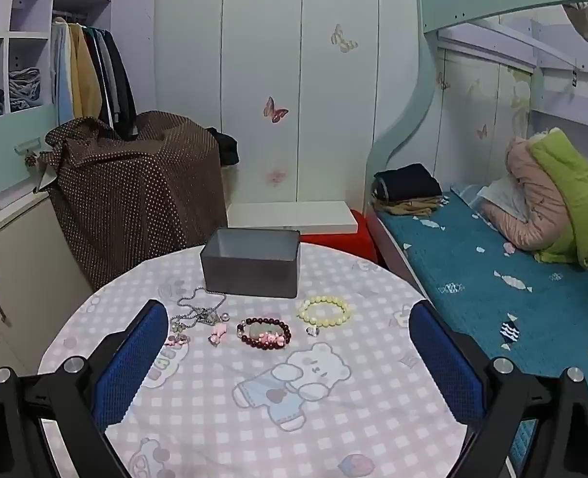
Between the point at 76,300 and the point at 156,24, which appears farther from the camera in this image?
the point at 156,24

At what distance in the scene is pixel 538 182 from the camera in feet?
3.118

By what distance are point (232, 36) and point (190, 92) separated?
365 mm

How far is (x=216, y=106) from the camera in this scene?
1378mm

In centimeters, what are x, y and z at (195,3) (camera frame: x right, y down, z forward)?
(-49.4, -117.1, 109.7)

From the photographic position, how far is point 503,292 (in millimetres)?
835

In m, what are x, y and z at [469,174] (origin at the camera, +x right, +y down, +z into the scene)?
(1.075, -0.374, 1.573)

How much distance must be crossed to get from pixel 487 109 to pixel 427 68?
18.95 inches

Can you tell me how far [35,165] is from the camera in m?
0.704

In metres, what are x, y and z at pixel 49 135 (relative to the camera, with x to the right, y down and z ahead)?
(-0.881, -0.355, 0.761)

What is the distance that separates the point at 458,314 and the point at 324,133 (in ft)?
3.584

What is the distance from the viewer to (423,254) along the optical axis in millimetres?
1063

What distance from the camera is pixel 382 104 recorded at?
1.401m

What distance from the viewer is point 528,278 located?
879 millimetres

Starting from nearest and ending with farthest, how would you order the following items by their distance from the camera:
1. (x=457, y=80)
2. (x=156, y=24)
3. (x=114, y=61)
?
(x=114, y=61), (x=156, y=24), (x=457, y=80)

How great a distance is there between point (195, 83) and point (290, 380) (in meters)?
1.457

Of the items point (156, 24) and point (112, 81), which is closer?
point (112, 81)

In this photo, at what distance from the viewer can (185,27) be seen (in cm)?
115.8

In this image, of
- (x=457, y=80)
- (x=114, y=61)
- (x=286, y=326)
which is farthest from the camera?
(x=457, y=80)

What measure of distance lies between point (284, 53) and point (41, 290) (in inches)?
57.13

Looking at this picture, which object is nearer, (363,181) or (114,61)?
(114,61)

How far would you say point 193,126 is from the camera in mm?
1090

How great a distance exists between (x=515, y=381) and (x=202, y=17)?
1.652m
